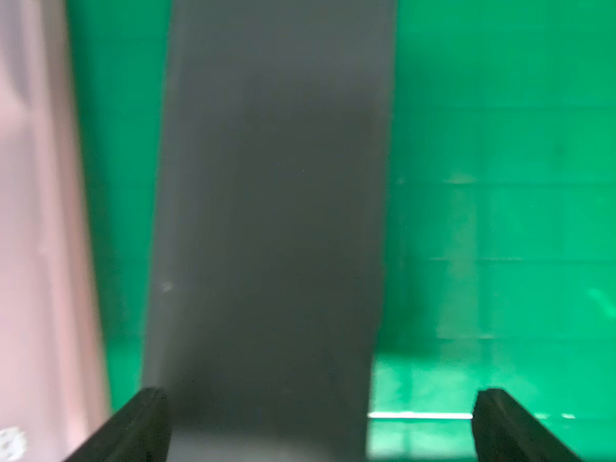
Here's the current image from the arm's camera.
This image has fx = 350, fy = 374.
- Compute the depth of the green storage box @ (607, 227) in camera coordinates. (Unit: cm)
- 12.1 centimeters.
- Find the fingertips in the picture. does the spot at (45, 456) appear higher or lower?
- Lower.
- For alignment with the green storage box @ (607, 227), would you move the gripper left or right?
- Right.
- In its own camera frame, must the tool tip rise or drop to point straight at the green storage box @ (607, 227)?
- Up.
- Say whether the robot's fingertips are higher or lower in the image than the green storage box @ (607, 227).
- Lower.
